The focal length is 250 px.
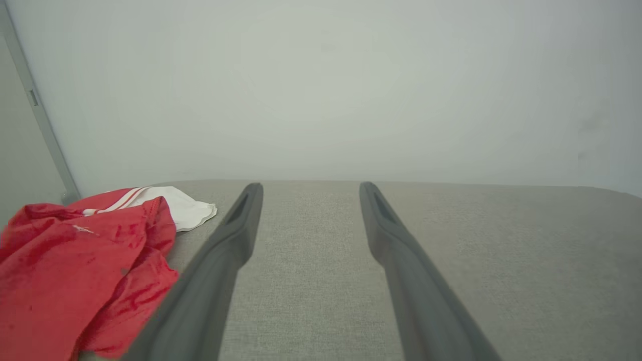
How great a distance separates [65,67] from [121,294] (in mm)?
649

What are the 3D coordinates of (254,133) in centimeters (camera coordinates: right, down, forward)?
(-16.4, -10.1, 62.7)

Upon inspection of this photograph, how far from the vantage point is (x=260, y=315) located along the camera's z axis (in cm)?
23.2

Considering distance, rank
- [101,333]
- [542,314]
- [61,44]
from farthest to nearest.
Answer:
[61,44]
[542,314]
[101,333]

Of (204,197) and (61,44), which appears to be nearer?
(204,197)

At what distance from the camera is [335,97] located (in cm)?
59.2

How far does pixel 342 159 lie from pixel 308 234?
0.352 meters

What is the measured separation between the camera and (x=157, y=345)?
50 millimetres

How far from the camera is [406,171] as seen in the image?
0.674m

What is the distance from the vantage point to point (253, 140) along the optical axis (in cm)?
63.4

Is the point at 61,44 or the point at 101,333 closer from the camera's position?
the point at 101,333

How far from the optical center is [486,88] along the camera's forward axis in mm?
587

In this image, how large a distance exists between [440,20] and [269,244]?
1.913 ft

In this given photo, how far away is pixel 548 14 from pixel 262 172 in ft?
2.565

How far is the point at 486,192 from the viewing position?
18.23 inches

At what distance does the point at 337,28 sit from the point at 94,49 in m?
0.559

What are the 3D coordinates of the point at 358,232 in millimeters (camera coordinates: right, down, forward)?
(55, 83, 342)

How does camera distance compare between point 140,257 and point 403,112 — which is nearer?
point 140,257

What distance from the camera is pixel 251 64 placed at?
22.05 inches

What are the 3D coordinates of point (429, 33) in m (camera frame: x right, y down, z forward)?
(0.248, -0.313, 0.539)

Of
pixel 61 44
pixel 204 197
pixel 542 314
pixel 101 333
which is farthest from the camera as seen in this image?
pixel 61 44

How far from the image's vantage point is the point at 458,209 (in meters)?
0.401

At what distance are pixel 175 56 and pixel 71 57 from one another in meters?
0.254
